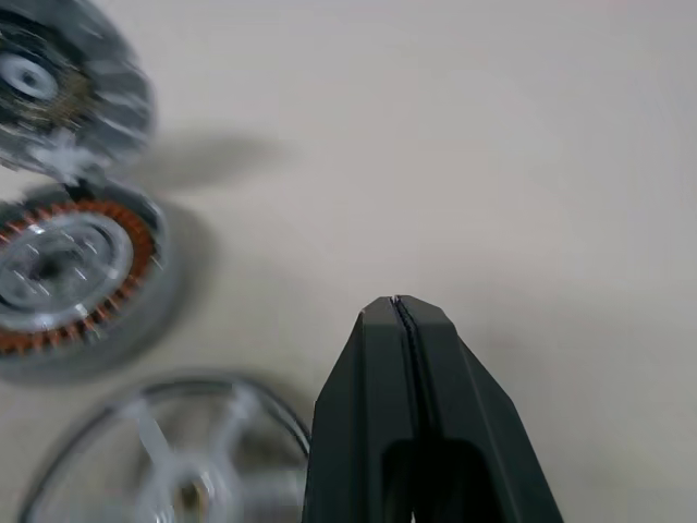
Quick check: how far is the spot at pixel (45, 277) from the spot at pixel (29, 157)?
A) 10.4cm
B) 6.1cm
C) 17.8cm
D) 3.5cm
-> B)
depth from camera for the spot at pixel (64, 314)
A) 16.5cm
B) 8.4cm
-> A)
Compared with the spot at pixel (364, 376), is the spot at pixel (45, 277) closer to the camera?
A) Yes
B) No
-> B)
How far from the spot at pixel (100, 243) is the spot at pixel (64, 314)?
A) 5.8cm
B) 3.6cm
-> B)
For this image, determine the depth of the spot at pixel (167, 434).
A) 15.3cm
B) 26.8cm
-> A)
